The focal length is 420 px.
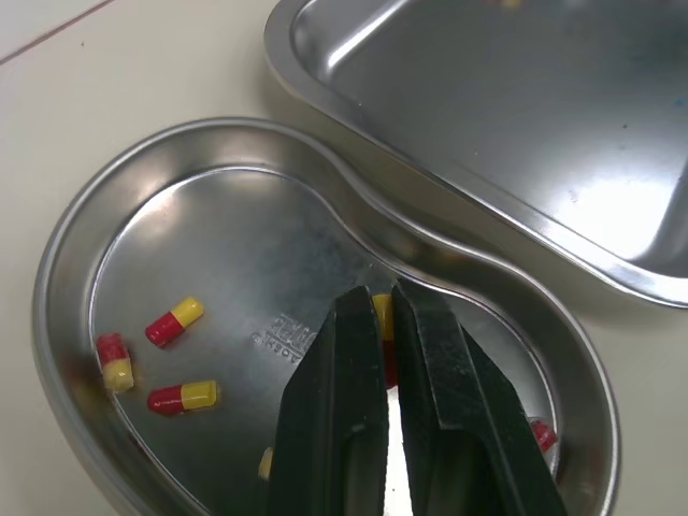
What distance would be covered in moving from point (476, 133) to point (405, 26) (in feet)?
0.243

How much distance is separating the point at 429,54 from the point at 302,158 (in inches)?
3.86

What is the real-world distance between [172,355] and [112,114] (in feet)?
0.355

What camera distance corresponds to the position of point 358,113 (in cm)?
15.4

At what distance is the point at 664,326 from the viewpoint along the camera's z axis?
5.58 inches

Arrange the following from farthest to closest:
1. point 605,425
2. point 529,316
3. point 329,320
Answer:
point 529,316
point 605,425
point 329,320

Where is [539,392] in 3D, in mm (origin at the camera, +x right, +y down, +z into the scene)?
(61, 42, 133)

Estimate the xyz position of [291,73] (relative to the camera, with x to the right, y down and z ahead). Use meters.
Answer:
(-0.020, -0.071, 0.159)

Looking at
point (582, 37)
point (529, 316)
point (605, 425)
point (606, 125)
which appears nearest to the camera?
point (605, 425)

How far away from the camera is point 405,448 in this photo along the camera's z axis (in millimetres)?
73

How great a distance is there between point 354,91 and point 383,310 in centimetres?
12.8

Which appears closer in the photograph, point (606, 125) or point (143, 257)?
point (143, 257)

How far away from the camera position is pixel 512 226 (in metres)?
0.138

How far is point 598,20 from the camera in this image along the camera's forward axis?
0.731ft

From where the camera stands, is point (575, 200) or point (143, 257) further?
point (575, 200)

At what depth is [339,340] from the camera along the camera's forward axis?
2.90 inches

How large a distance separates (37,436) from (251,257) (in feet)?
0.268

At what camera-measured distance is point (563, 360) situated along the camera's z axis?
0.129 m

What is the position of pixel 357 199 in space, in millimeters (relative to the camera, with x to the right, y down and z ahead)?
(4, -21, 143)

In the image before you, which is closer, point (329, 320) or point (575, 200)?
point (329, 320)

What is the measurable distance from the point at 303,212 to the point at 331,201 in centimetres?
1.1

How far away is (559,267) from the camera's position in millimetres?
138

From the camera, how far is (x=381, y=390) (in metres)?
0.063
